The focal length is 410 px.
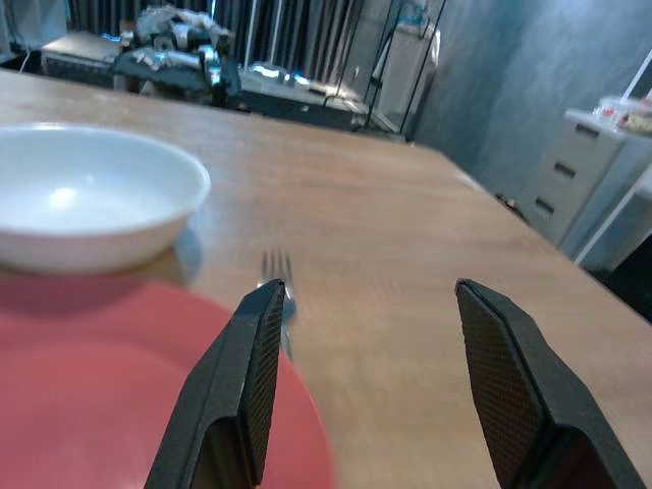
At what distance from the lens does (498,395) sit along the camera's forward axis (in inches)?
3.16

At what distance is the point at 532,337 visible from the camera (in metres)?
0.08

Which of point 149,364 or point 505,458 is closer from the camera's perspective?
point 505,458

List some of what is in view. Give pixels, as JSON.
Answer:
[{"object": "fork", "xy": [276, 274]}]

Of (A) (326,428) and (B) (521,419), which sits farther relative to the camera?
(A) (326,428)

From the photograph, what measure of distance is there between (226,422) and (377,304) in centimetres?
23.0

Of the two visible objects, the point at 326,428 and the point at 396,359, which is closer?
the point at 326,428

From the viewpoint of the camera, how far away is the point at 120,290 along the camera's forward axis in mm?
217

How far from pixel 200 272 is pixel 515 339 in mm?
221

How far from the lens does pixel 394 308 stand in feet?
0.95

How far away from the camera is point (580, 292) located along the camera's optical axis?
38.4 cm

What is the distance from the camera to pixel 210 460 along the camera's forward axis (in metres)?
0.06

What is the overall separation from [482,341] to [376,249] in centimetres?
27.1

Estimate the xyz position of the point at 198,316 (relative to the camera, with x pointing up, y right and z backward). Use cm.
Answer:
(-4.2, -6.7, -21.6)

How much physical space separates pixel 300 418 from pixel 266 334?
110 mm

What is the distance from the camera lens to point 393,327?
0.27m

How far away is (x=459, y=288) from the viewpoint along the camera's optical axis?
0.11 m

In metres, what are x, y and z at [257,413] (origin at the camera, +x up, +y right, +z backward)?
(-0.032, -0.013, -0.075)
